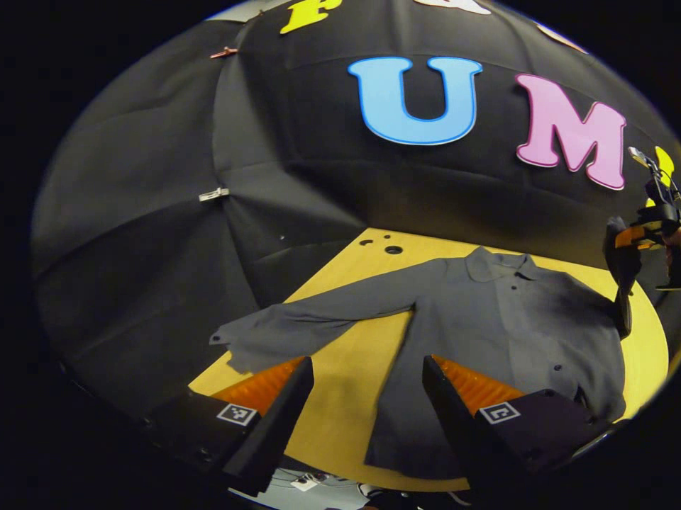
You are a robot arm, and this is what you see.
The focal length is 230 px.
(1) How far back from the surface at (375,271) is the surface at (273,166) along the optical axis in cm?
Solution: 15.8 cm.
(2) Taking the surface at (274,324) as the reference, how far behind it is the surface at (344,199) in depth in cm?
Solution: 33.3 cm.
(3) what is distance of the grey button-up shirt at (502,319) to the camera
(in cm)
Solution: 31.5 cm.
(4) Quick one: depth of the yellow table at (346,382) in cm?
Solution: 26.6 cm.
